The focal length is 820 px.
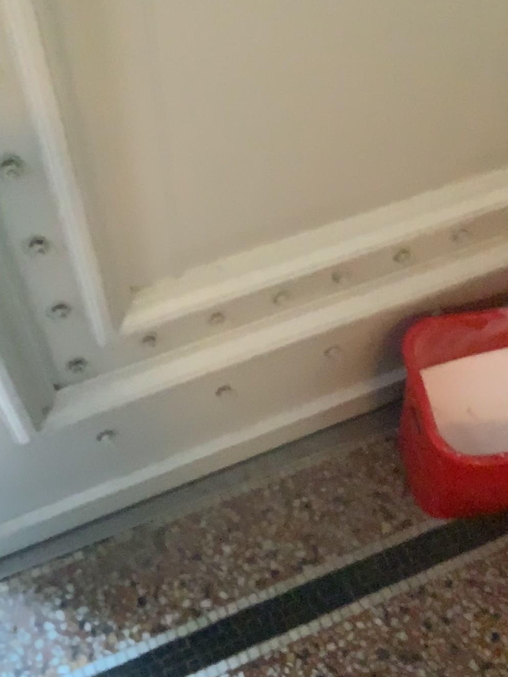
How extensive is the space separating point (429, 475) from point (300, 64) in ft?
2.10

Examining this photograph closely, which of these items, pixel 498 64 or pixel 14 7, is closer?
pixel 14 7

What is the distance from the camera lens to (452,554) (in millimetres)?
1241

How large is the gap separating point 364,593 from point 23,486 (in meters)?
0.52

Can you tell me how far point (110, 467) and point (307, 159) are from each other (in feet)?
1.84

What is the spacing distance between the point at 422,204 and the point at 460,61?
0.21 m

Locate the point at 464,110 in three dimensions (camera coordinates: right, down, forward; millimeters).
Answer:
(236, -257, 916)

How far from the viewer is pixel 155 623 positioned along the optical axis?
1181 mm

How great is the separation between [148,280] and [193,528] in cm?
49

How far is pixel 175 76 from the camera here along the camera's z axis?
2.38ft

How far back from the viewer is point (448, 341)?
1.20 meters

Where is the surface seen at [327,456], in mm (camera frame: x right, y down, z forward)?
(119, 192, 1331)

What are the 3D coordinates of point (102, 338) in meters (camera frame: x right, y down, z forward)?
(-0.18, 0.00, 0.95)

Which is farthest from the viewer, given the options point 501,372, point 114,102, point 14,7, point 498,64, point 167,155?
point 501,372

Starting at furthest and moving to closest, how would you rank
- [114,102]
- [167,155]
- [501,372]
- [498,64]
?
[501,372] → [498,64] → [167,155] → [114,102]

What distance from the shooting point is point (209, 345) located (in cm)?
105

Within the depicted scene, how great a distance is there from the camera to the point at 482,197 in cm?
105

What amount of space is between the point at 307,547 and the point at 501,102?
0.70m

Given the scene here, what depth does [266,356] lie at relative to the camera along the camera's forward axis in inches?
44.8

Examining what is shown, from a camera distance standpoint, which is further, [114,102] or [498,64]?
[498,64]

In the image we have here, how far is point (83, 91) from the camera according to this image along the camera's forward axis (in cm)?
70

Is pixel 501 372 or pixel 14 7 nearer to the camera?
pixel 14 7

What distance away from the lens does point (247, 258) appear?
3.18 ft
